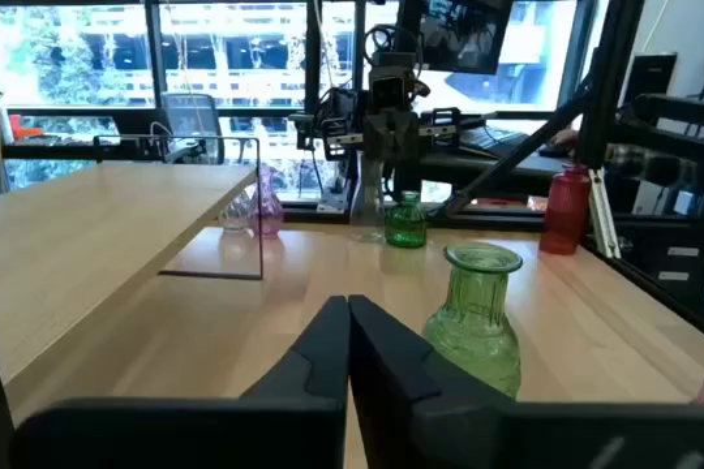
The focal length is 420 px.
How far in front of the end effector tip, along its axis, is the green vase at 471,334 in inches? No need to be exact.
~6 inches
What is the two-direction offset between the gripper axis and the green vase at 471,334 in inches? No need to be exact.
Right by 4 inches / down by 4 inches
